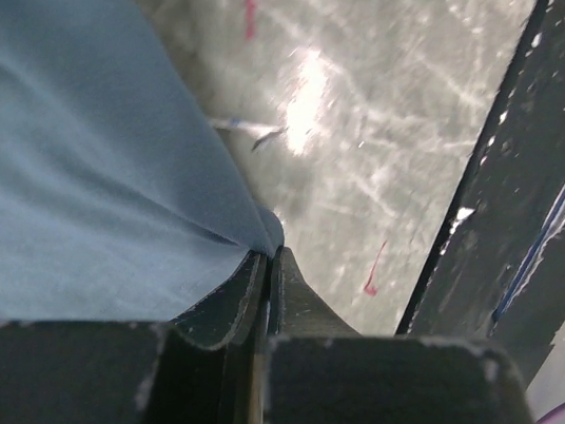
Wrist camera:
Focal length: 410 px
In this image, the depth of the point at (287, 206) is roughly 8.7 in.
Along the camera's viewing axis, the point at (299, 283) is 4.2 in out.
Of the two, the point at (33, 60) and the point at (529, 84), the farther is the point at (529, 84).
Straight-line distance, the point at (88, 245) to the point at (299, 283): 5.8 in.
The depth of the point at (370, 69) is 7.5 in.
